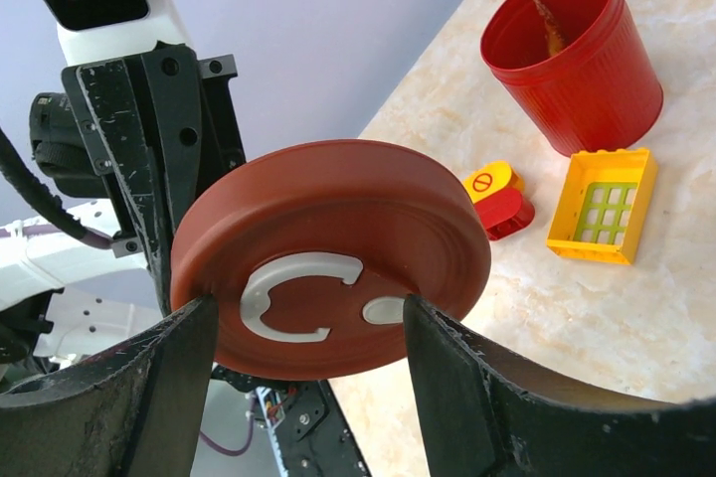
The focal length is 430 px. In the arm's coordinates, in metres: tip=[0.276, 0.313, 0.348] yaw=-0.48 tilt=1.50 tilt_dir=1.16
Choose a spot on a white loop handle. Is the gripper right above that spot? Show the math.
White loop handle: at (311, 263)
Spot straight below the gripper: (311, 300)
Error right in the image ≈ 0.016 m
Error up in the image ≈ 0.002 m
Image right, in the arm's axes = (cos(yaw), sin(yaw)) = (cos(-0.48), sin(-0.48)) = (0.887, -0.462)
Image up, in the arm's axes = (-sin(yaw), cos(yaw)) = (0.462, 0.887)
Move = error right × image right + error up × image up = 0.016 × (0.887, -0.462) + 0.002 × (0.462, 0.887) = (0.015, -0.006) m
New position = tip + move = (0.276, 0.313) + (0.015, -0.006) = (0.291, 0.307) m
Length of the move = √(0.015² + (-0.006)²) = 0.016 m
Lined up (within 0.02 m)? 0.016 < 0.02, so yes
